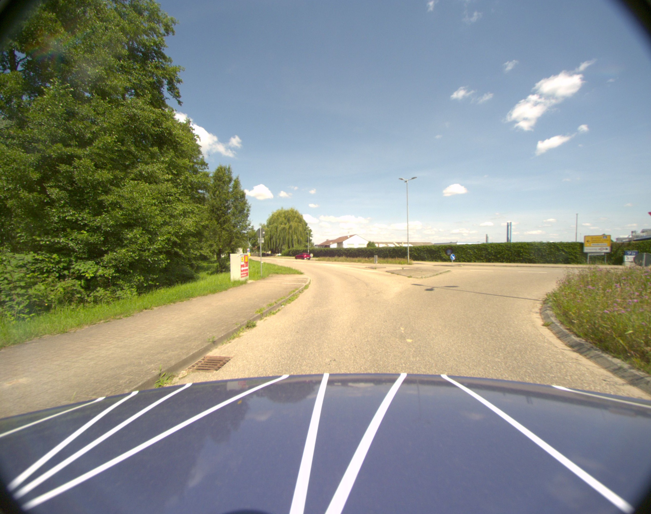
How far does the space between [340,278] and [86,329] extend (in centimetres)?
1289

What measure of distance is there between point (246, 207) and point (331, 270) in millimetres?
10069

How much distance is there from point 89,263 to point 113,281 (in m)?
1.08

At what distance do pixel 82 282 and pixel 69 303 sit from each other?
1.36 metres

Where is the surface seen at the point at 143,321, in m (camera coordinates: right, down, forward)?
(-4.36, 1.47, 5.43)

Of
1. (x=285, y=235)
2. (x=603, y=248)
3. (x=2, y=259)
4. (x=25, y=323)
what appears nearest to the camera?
(x=25, y=323)

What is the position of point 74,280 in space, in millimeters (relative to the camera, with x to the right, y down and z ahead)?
(-7999, 664, 7261)

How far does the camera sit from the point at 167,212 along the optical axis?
1281cm

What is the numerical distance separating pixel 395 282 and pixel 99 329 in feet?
38.2

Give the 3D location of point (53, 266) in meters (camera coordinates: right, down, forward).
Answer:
(-8.21, 0.20, 6.88)

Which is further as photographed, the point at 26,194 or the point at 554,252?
the point at 554,252

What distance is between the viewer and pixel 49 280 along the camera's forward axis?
21.7 ft

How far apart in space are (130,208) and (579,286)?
1447 cm

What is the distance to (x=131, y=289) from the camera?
320 inches

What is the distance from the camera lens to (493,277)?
538 inches

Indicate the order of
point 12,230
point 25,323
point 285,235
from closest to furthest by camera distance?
1. point 25,323
2. point 12,230
3. point 285,235

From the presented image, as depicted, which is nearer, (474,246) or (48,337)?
(48,337)

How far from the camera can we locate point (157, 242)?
9.02 meters

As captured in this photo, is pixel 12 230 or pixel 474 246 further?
pixel 474 246

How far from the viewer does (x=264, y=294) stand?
920 centimetres

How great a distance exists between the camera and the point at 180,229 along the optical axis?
38.9ft

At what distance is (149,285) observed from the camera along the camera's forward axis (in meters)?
10.7

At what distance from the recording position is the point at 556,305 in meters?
5.53
